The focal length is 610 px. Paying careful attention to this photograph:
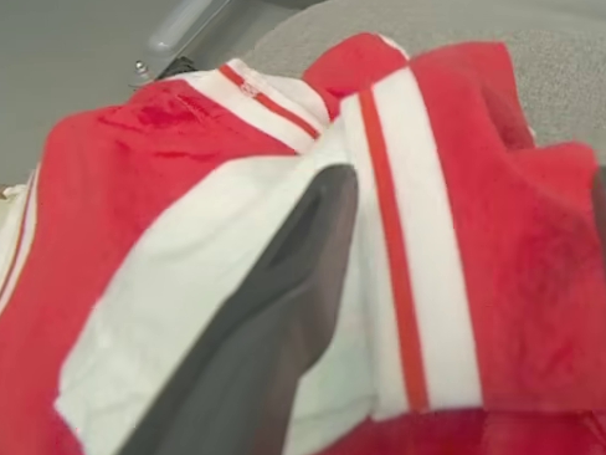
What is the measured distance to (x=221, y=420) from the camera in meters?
0.072

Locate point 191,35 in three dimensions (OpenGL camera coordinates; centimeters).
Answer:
(-13.3, 23.3, -77.9)

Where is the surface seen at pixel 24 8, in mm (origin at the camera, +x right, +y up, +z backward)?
(-505, 409, -1252)

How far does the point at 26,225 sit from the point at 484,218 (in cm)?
17.1

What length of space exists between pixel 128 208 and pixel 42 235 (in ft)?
0.092

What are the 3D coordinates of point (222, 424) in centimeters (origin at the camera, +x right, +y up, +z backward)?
(-0.8, -2.0, -7.1)

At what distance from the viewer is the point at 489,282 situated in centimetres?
11.6

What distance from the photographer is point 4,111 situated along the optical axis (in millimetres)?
1059

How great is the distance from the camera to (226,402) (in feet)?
0.239

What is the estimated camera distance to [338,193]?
96 millimetres

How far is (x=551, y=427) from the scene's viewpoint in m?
0.116

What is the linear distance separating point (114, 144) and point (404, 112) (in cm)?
14.1

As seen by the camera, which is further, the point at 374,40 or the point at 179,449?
the point at 374,40

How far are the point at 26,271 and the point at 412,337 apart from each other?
0.150 meters

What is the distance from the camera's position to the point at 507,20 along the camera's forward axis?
0.990 ft

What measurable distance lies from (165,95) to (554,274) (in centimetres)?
18.5

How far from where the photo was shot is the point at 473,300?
116 mm

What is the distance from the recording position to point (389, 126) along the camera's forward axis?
0.136m
